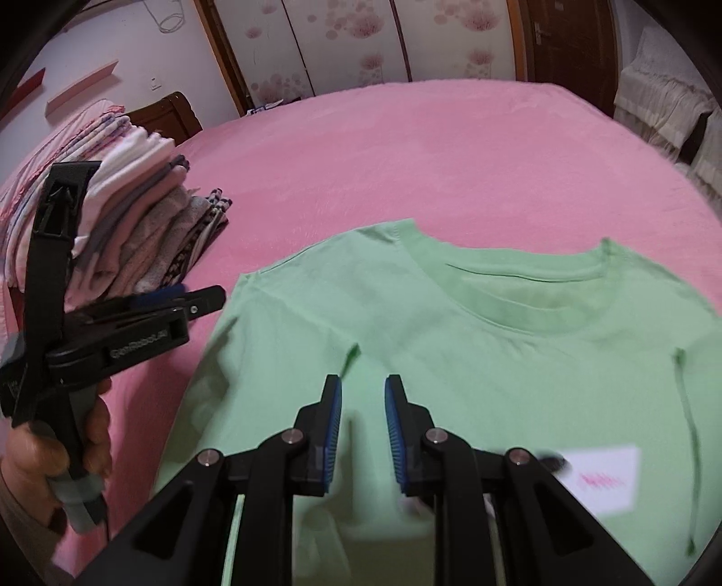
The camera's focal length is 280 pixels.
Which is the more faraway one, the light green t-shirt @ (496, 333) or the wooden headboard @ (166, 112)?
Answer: The wooden headboard
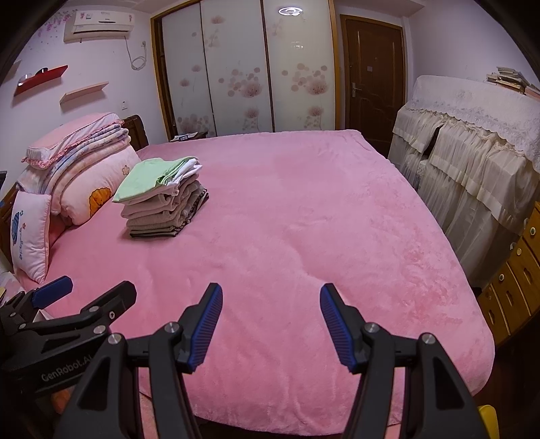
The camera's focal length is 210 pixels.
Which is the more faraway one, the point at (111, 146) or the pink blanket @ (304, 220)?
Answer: The point at (111, 146)
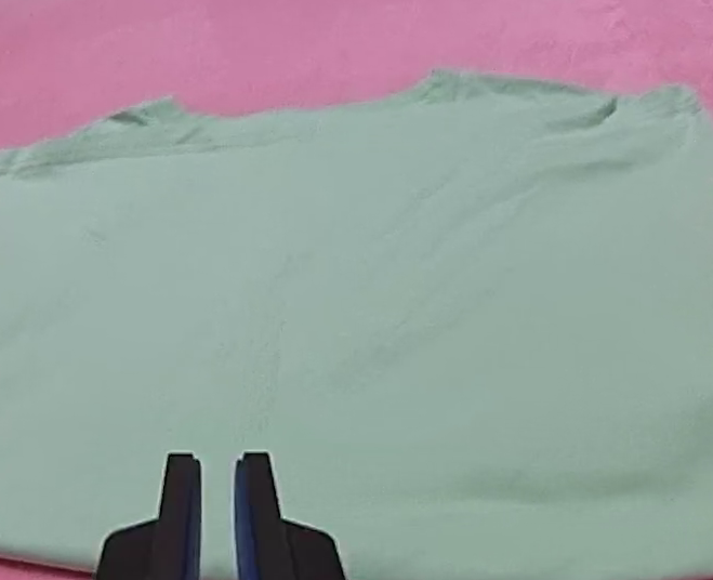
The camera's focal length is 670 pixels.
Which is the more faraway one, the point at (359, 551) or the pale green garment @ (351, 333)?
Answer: The pale green garment @ (351, 333)
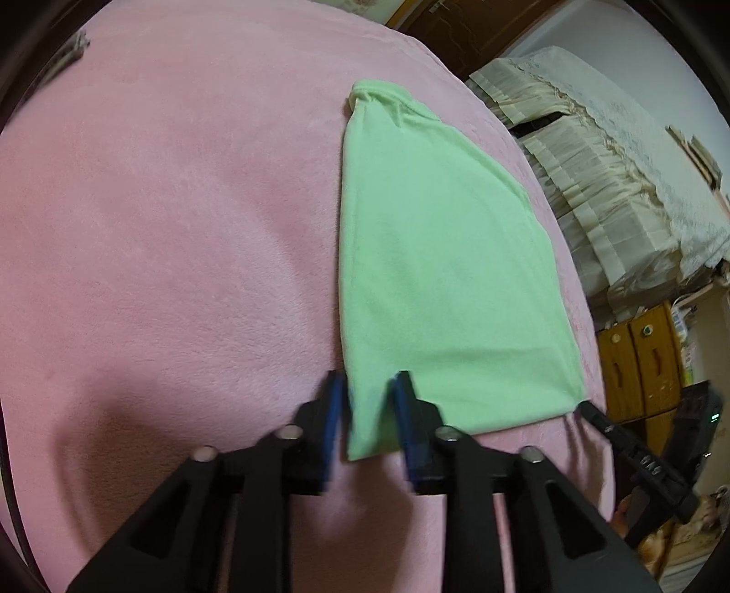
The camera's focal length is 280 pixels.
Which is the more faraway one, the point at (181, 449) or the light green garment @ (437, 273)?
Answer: The light green garment @ (437, 273)
